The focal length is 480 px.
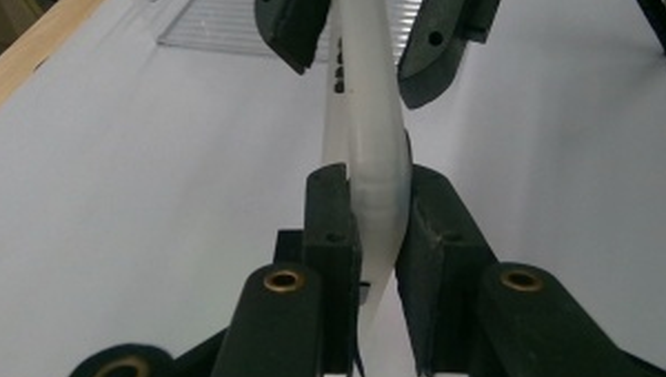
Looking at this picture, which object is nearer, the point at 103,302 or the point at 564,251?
the point at 564,251

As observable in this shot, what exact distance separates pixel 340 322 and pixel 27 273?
11.89 inches

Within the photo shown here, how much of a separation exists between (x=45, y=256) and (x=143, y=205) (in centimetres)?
6.8

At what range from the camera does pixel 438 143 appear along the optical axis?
312 mm

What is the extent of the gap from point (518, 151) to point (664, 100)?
0.327 feet

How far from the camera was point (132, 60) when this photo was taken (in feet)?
1.369

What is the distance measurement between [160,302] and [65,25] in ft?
1.254

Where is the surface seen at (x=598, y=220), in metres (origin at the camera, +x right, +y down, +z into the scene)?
(0.144, 0.017, 0.263)

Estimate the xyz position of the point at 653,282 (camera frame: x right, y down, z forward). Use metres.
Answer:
(0.157, 0.046, 0.239)

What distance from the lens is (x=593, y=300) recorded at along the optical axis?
238mm

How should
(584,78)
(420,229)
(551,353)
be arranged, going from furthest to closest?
1. (584,78)
2. (420,229)
3. (551,353)

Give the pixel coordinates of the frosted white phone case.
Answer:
(365,100)

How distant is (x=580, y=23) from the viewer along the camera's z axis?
357mm

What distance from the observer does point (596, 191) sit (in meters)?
0.274

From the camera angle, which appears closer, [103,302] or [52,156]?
[103,302]

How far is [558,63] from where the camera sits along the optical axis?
1.105ft

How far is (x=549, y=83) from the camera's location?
32.8 cm

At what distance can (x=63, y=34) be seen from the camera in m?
0.494
